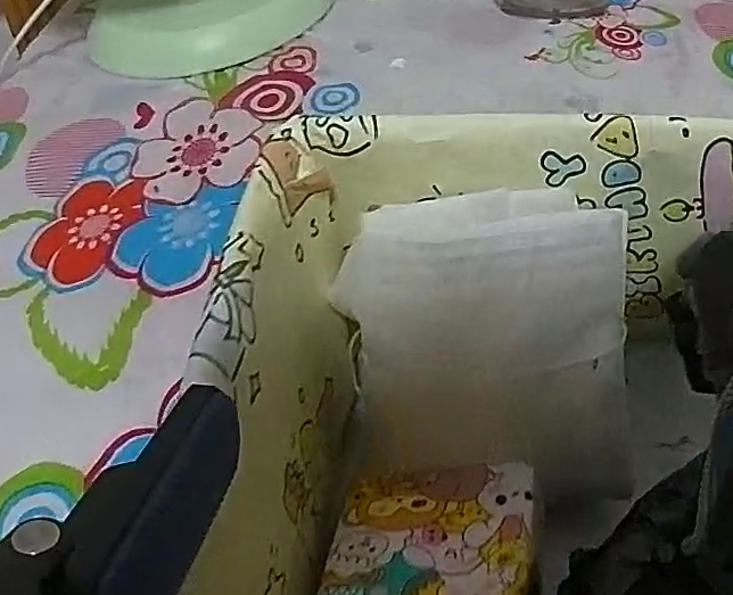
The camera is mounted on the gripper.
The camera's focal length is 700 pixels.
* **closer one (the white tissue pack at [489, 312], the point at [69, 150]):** The white tissue pack at [489, 312].
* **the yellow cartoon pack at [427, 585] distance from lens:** 0.15 m.
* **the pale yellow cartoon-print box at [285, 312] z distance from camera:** 0.17 m.
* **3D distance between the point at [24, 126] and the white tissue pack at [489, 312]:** 0.33 m.
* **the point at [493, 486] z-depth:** 0.17 m.
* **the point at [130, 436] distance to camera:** 0.24 m.
